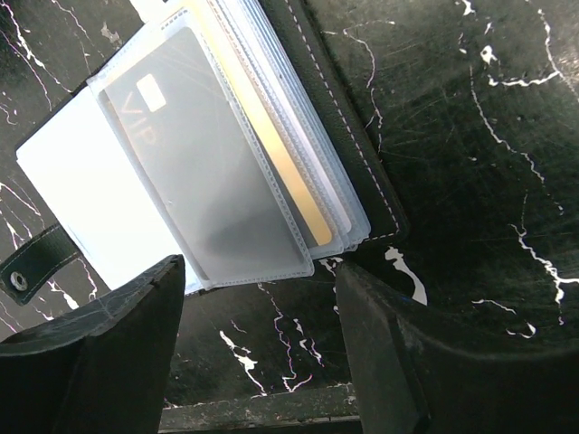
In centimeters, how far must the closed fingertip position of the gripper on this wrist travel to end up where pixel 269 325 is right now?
4.4

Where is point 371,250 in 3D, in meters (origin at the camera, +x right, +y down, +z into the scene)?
(0.030, 0.012, 0.146)

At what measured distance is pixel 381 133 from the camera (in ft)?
0.414

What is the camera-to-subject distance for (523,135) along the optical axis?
11.4 cm

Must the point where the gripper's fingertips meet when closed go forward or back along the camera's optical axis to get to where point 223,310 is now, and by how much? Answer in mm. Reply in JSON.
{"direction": "forward", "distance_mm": 38}

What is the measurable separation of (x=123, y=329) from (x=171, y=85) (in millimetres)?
81

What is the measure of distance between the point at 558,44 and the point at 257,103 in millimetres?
80

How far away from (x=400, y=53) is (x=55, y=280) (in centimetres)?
22.2

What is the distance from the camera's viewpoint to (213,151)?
0.132 meters

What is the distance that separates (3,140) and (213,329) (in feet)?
0.470

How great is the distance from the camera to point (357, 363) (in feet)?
0.386

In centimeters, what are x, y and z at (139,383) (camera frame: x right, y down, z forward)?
(-3.8, 4.2, 9.6)

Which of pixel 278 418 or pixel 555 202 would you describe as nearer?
pixel 555 202

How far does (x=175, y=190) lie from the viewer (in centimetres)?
14.6

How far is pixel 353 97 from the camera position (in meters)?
0.124

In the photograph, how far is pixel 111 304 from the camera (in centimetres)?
9.3

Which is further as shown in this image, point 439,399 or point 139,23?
point 139,23

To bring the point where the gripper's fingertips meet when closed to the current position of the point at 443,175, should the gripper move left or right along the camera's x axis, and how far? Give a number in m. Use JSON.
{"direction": "right", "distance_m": 0.060}

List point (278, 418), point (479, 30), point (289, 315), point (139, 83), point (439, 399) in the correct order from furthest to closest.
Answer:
point (278, 418) → point (289, 315) → point (139, 83) → point (479, 30) → point (439, 399)

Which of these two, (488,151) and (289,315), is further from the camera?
(289,315)

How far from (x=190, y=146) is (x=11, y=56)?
0.102 meters

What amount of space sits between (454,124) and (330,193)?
4.1 centimetres

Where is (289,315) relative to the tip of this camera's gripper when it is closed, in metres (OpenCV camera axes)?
(0.012, 0.024, 0.025)

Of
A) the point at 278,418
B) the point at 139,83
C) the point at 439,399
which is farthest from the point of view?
the point at 278,418

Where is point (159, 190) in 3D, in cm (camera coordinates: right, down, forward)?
(-5.1, -1.0, 15.0)

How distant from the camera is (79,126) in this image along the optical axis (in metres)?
0.153

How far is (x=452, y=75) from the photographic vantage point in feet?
0.370
